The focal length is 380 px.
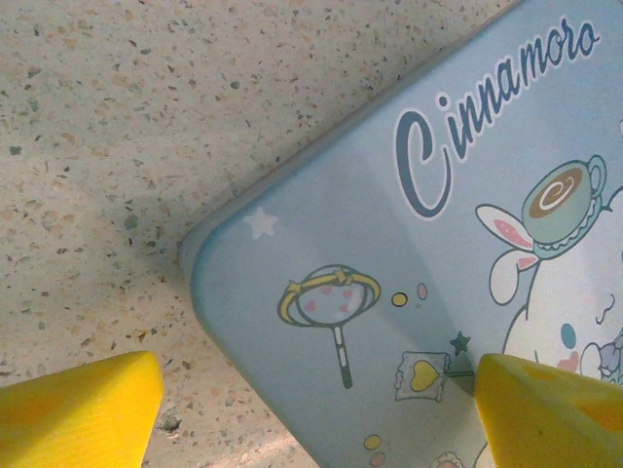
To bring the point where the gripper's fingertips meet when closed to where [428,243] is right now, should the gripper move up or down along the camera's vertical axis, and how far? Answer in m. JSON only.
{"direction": "up", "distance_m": 0.032}

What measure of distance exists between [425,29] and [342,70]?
0.169 feet

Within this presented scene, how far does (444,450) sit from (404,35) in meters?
0.16

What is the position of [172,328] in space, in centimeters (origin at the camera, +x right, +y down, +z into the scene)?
(-4.9, 3.4, 13.4)

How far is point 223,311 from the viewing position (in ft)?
0.23

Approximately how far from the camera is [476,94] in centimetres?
9.0

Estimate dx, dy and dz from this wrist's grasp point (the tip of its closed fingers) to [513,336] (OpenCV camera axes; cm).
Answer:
(5.0, -0.8, 0.2)

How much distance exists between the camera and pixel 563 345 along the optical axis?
0.10 m

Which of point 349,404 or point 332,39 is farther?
point 332,39

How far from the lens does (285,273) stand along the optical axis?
71 mm

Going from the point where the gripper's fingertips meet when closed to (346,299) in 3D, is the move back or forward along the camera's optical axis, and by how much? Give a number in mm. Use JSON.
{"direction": "back", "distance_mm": 17}

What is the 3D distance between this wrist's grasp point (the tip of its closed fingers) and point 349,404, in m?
0.02

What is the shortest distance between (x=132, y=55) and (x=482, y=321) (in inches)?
5.37

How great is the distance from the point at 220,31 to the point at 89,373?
12.2 centimetres

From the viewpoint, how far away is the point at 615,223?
0.363 ft

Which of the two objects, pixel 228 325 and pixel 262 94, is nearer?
pixel 228 325

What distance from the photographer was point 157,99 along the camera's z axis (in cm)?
13.1

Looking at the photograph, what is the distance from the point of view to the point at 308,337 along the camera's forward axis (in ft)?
0.24

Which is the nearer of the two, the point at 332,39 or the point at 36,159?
the point at 36,159

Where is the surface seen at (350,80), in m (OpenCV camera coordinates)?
(0.017, -0.065, 0.161)

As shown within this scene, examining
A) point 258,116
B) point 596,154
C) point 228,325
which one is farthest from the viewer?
point 258,116

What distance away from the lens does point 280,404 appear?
72 mm

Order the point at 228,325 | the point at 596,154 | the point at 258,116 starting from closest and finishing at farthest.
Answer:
the point at 228,325
the point at 596,154
the point at 258,116

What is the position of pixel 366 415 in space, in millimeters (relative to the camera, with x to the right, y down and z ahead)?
(12, 39, 80)

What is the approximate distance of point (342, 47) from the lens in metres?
0.16

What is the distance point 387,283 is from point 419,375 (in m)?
0.02
